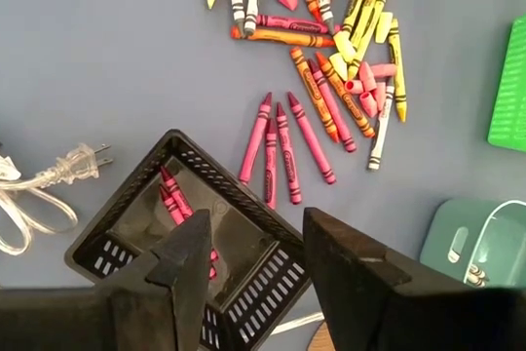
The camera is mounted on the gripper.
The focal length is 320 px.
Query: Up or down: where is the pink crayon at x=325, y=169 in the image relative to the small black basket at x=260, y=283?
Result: up
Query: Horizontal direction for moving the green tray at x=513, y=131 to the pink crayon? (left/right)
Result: left
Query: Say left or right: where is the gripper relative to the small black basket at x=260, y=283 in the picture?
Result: left
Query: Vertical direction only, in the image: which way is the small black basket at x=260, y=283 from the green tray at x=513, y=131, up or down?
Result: down
